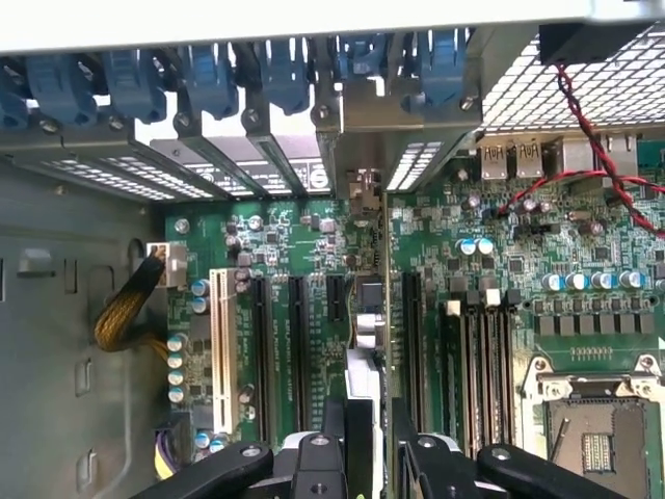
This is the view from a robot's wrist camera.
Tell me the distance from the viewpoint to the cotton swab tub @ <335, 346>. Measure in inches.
No cotton swab tub visible
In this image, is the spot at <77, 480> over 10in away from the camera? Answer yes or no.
No
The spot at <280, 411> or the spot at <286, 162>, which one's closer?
The spot at <286, 162>
